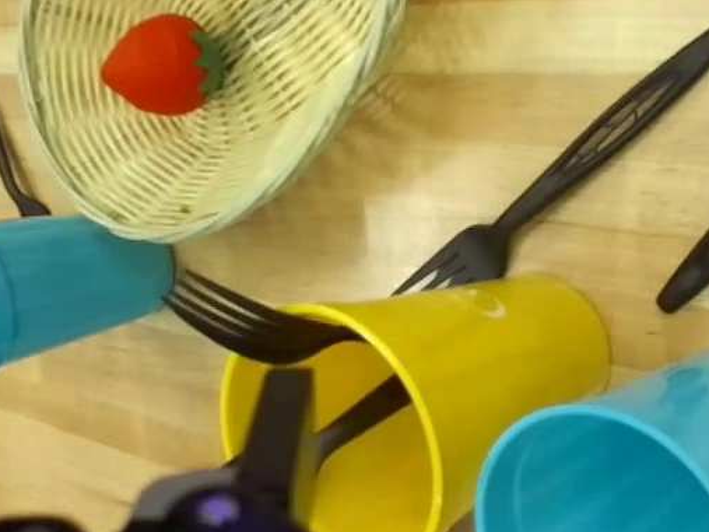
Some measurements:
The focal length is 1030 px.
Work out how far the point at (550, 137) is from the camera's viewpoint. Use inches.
about 15.0in

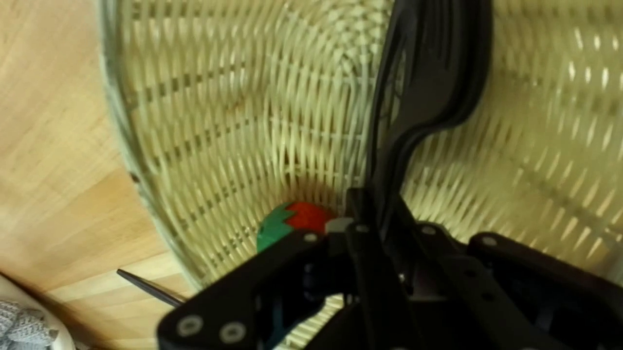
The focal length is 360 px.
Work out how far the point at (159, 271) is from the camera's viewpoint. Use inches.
about 12.9in

